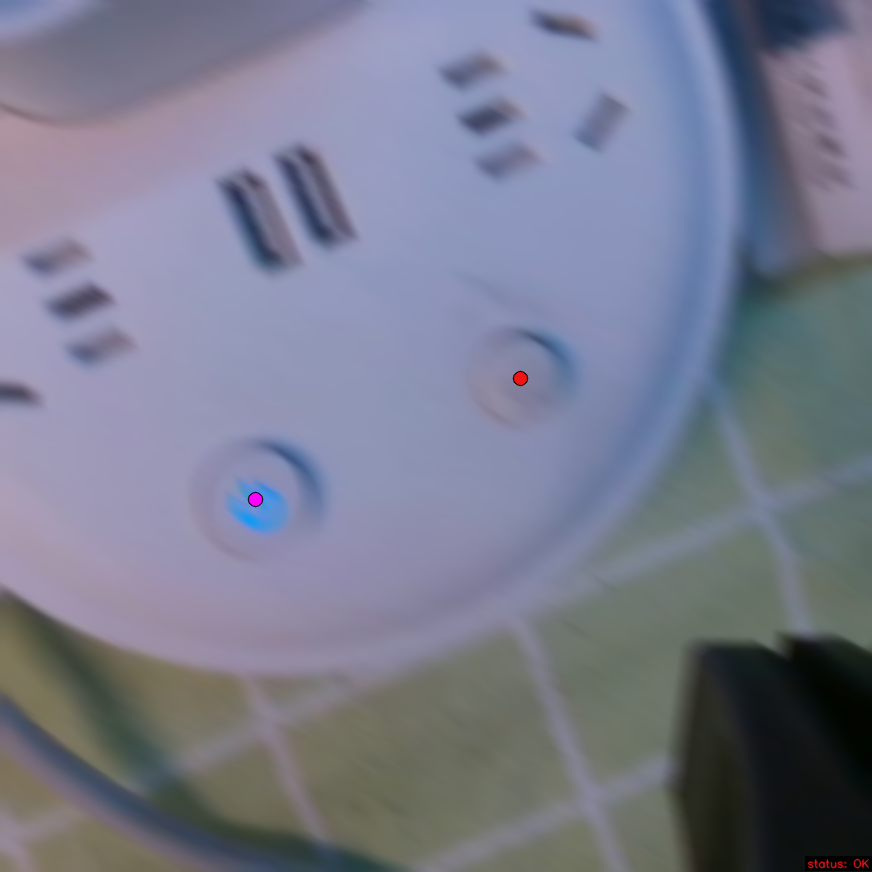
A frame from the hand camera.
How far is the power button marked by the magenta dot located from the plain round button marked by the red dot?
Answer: 4 centimeters
